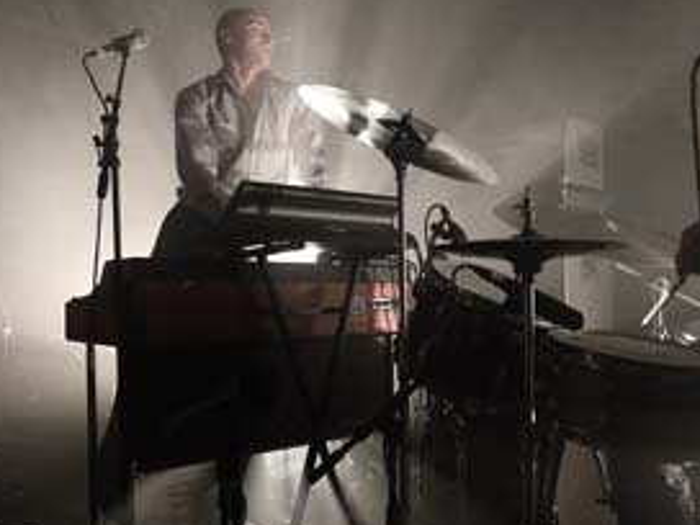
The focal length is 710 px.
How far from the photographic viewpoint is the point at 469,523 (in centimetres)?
303

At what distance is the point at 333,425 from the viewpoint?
2983mm

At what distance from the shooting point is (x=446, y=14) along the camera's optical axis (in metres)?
6.41

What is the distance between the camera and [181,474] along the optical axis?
404 cm

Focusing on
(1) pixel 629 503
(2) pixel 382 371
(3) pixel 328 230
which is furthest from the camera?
(2) pixel 382 371

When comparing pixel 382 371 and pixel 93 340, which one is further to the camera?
pixel 382 371

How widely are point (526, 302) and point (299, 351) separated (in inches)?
49.0

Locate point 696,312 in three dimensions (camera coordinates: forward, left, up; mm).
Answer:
(4974, -2566, -369)

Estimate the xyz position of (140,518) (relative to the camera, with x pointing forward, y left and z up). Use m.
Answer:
(3.82, 1.09, -1.36)

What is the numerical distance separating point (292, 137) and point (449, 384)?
2701 mm

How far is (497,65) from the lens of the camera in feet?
21.0

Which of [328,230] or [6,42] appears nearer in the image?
[328,230]

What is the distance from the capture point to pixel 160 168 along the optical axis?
26.5ft

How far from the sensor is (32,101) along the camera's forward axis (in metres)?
7.41

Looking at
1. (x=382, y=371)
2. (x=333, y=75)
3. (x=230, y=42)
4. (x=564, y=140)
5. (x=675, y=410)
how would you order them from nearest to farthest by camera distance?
(x=675, y=410)
(x=382, y=371)
(x=230, y=42)
(x=564, y=140)
(x=333, y=75)

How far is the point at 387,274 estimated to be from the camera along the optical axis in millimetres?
3104

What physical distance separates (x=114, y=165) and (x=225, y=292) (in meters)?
0.65

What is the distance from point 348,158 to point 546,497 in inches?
217

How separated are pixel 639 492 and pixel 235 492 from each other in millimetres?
1277

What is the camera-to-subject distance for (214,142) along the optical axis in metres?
4.21

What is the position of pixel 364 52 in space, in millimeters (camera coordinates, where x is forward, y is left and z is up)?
(6907, -166, 2006)

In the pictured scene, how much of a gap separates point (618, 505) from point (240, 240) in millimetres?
1340

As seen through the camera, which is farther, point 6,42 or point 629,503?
point 6,42
